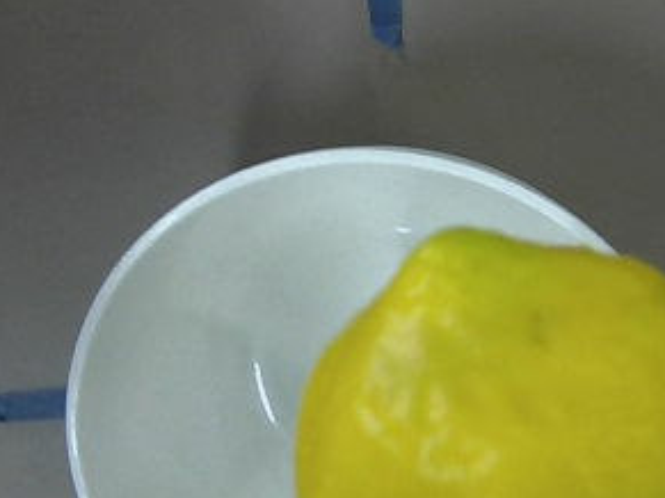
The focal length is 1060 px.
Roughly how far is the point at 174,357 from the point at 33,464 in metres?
0.094

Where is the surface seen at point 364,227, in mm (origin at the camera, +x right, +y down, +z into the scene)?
(9, -6, 303)

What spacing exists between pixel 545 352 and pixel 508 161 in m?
0.181

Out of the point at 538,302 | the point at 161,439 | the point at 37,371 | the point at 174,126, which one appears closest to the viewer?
the point at 538,302

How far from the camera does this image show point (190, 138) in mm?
314

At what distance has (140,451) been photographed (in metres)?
0.287

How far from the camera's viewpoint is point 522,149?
11.65 inches

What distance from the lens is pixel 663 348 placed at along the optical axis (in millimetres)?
125

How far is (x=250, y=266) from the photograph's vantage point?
0.977ft

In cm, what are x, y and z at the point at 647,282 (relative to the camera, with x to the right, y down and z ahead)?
(4.0, 0.4, 13.2)

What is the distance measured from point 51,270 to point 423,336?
232 mm

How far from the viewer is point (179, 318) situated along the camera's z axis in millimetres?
288

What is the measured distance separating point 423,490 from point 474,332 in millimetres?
19

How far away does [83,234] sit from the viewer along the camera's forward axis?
330 millimetres

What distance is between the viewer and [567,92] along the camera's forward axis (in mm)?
288

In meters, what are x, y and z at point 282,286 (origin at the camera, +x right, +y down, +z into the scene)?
(-0.014, 0.011, 0.311)

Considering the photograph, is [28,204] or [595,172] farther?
[28,204]

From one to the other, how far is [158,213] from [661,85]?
15.0 cm

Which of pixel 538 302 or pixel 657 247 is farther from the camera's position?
pixel 657 247

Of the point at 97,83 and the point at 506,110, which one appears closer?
the point at 506,110

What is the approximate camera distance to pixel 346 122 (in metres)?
0.304

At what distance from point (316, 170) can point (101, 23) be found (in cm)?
10.1

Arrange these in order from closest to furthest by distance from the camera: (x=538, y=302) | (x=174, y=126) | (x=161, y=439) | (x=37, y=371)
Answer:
(x=538, y=302), (x=161, y=439), (x=174, y=126), (x=37, y=371)
